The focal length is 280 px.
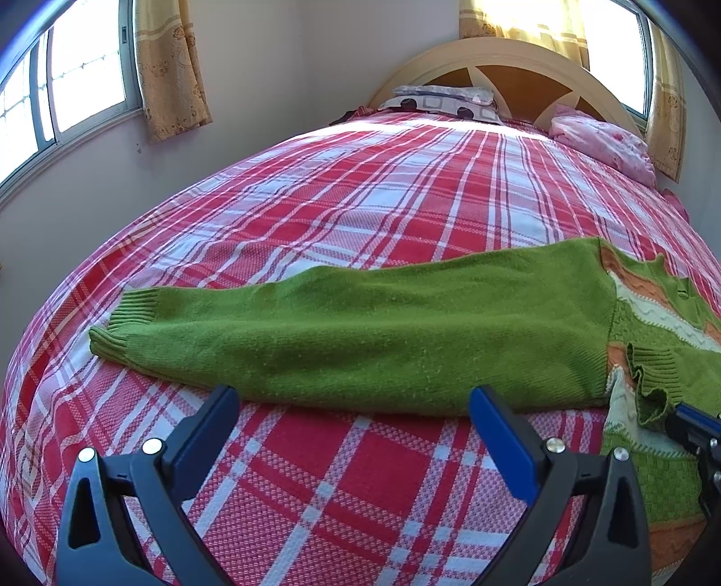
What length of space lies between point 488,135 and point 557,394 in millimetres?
812

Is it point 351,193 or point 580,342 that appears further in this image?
point 351,193

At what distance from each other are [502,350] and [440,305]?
0.052 m

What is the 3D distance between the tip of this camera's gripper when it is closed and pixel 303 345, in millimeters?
28

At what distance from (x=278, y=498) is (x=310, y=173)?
1.346ft

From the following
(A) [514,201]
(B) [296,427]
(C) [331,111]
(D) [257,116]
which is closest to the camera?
(B) [296,427]

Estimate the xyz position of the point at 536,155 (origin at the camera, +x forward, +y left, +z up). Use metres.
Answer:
(0.511, -0.478, 0.389)

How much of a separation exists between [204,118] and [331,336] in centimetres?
127.5

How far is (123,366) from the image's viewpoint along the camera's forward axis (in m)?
0.150

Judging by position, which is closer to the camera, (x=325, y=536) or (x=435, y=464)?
(x=325, y=536)

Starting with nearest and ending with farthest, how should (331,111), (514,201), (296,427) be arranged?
(296,427), (514,201), (331,111)

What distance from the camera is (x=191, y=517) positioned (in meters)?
0.083

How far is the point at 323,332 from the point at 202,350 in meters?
0.068

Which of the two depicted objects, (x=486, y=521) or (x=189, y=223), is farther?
(x=189, y=223)

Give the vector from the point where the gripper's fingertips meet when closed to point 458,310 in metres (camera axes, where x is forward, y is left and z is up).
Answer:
(0.032, -0.067, 0.032)

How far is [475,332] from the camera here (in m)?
0.135

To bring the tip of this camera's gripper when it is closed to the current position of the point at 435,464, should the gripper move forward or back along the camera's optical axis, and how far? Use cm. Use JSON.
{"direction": "back", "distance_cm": 2.7}

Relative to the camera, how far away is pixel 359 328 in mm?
138

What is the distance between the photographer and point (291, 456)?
11.0 centimetres

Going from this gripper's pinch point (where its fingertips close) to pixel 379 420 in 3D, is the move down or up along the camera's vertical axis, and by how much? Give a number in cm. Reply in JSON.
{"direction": "down", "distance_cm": 2.0}

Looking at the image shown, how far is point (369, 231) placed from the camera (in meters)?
0.247

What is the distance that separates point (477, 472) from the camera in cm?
9.8

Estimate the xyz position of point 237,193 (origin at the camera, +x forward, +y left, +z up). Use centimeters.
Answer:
(35.7, 16.9, 16.7)

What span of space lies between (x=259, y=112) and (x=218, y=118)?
0.997 feet

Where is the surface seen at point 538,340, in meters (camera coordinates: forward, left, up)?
(0.130, -0.106, -0.020)

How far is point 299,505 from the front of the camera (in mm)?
93

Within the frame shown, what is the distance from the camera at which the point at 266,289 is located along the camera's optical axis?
0.192 metres
